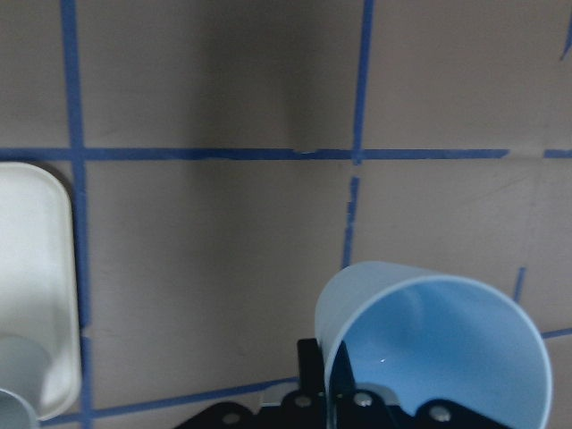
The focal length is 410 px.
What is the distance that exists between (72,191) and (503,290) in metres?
0.478

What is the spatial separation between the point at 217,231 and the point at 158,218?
0.051 meters

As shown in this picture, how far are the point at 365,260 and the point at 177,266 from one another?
188 mm

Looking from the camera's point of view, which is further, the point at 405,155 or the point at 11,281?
the point at 405,155

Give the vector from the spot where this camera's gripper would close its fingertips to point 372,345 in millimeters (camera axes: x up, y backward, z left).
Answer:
(-8, -49, -30)

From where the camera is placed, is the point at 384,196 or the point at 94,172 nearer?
the point at 94,172

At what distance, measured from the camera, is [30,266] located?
1.055ft

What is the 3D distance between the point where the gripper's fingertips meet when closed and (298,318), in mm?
260

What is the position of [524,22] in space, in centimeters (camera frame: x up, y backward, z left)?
(19.6, -41.8, -23.9)

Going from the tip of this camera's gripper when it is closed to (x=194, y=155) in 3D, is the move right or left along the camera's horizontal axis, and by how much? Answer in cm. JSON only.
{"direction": "left", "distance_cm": 9.1}

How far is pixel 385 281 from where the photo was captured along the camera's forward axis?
0.152m

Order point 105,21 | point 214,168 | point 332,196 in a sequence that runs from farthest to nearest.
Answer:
1. point 332,196
2. point 214,168
3. point 105,21

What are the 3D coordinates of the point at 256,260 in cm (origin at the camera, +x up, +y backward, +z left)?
(-4.1, -38.6, 3.0)

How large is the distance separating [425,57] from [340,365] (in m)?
0.344

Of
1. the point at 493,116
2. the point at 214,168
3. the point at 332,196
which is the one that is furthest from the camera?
the point at 493,116

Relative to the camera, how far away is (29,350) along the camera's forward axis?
32.1 cm

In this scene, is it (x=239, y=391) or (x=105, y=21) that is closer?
(x=105, y=21)

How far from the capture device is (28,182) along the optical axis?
1.007ft

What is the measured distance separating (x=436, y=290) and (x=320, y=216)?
215 mm

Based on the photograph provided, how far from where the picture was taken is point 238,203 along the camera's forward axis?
0.367 metres

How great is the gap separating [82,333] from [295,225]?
8.11 inches

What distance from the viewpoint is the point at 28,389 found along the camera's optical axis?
0.920 feet

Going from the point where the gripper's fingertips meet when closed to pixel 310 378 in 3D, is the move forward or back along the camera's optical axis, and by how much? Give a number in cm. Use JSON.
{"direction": "back", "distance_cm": 3.2}

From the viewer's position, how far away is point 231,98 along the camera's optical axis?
0.344 m

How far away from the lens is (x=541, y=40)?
0.430 metres

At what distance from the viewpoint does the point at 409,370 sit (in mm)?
198

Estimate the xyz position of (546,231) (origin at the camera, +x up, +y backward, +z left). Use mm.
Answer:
(-18, -501, -313)
